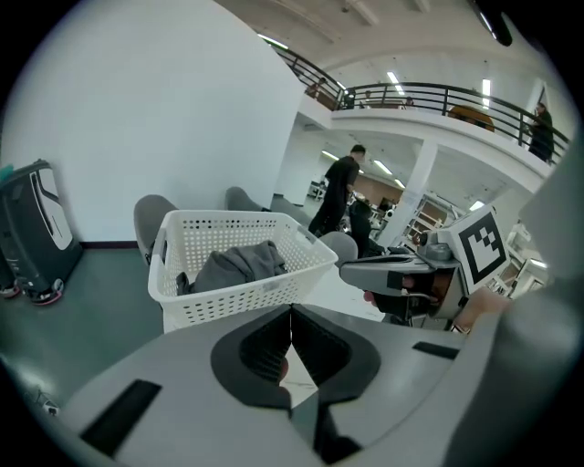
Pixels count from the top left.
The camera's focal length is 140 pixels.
Estimate the distance from the camera to the spot at (317, 146). In centimeters, please. Use a full sentence. Answer: The spot at (317, 146) is at a depth of 460.0 cm.
How much depth separates the garment seen at (239, 264) from the spot at (362, 124), in centimeters? Use a full sentence. Answer: Compared with the garment seen at (239, 264), the spot at (362, 124) is farther from the lens by 198.1 cm.
What's the camera's distance to the basket seen at (227, 217), in centimeters? Use a full sentence. Answer: The basket seen at (227, 217) sits 35.4 cm from the camera.
Give me the depth of the spot at (218, 261). In centimeters, please. Use a full sentence. Answer: The z-distance from the camera to the spot at (218, 261) is 28.6 cm.
What depth does the camera see the spot at (320, 247) at, in centimeters? Use a full sentence. Answer: Measured from the camera, the spot at (320, 247) is 35.1 cm away.
Camera-to-spot at (267, 269) range, in centimeters? Use a full sentence. Answer: In camera coordinates, the spot at (267, 269) has a depth of 27.1 cm.
As seen in the photo, which lies farther from the camera: the spot at (365, 126) or the spot at (255, 172)? Use a full sentence. Answer: Of the two, the spot at (365, 126) and the spot at (255, 172), the farther is the spot at (365, 126).
